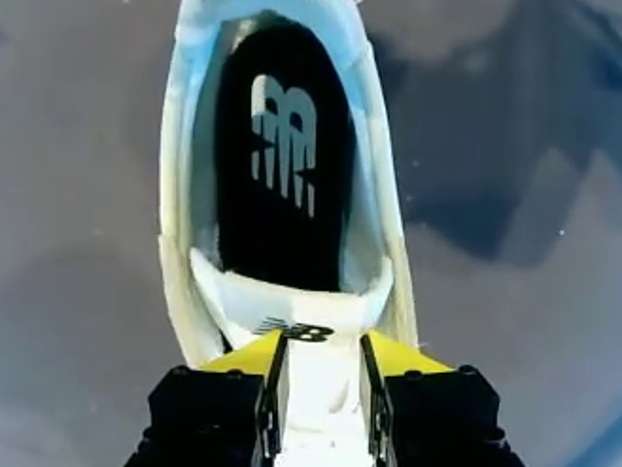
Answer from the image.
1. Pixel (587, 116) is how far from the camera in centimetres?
Approx. 20.7 centimetres.
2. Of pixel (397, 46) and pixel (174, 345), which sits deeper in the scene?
Pixel (174, 345).
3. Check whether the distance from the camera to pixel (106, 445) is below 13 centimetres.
No.
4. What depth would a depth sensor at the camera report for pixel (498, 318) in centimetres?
Approx. 24.4 centimetres.
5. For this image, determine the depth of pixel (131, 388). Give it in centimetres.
Approx. 24.2 centimetres.
